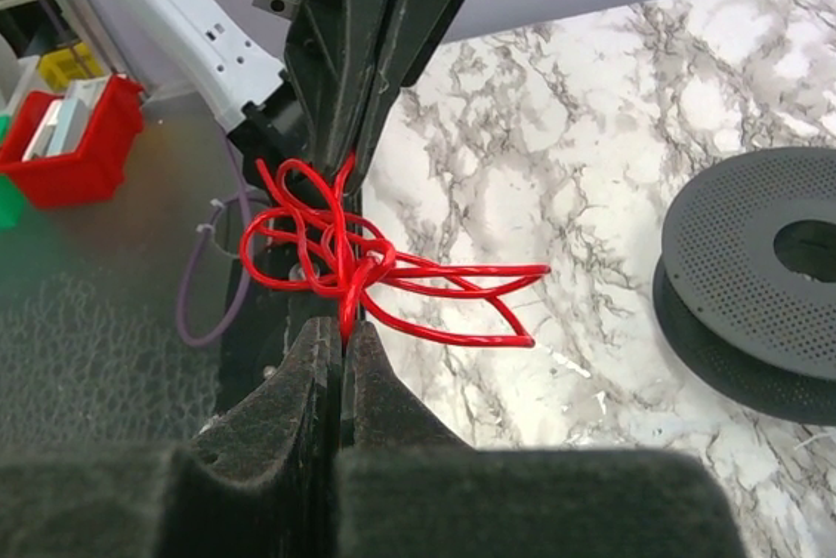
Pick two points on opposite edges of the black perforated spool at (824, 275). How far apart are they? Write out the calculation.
Real size ≈ 20.1 cm
Opposite edges: (824, 150), (824, 422)
Size in pixels = 422 − 150 = 272 px
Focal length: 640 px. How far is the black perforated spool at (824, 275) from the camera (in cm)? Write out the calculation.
Depth = focal length × real size / size in pixels = 640 × 20.1 / 272 = 47.3 cm
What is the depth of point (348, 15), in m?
0.218
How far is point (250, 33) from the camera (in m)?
0.844
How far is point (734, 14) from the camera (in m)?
0.702
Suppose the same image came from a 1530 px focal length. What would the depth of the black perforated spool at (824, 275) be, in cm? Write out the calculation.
Depth = focal length × real size / size in pixels = 1530 × 20.1 / 272 = 113.1 cm
